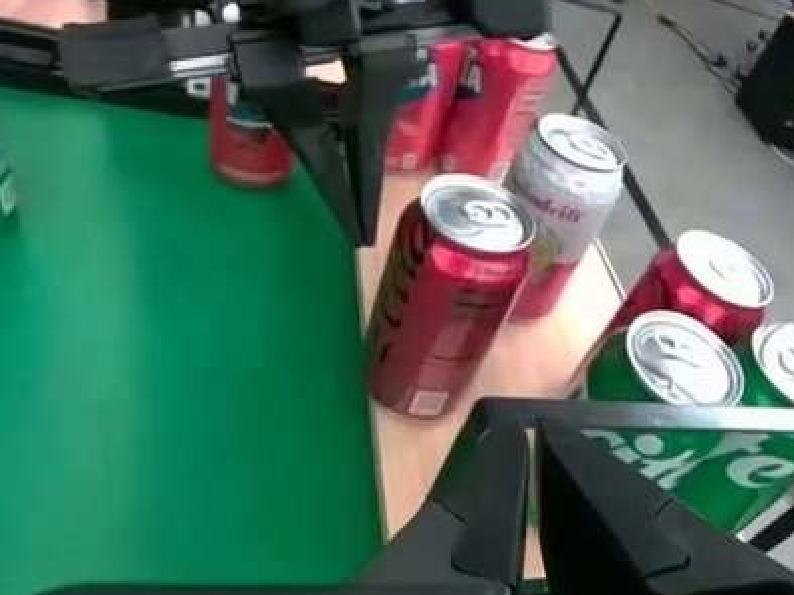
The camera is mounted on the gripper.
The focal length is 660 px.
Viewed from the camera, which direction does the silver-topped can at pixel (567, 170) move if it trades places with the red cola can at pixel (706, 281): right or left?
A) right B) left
A) right
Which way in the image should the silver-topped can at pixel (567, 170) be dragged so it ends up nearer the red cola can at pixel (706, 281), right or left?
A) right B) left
A) right
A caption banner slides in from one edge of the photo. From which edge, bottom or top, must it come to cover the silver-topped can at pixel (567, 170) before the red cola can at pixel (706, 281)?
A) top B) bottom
A) top
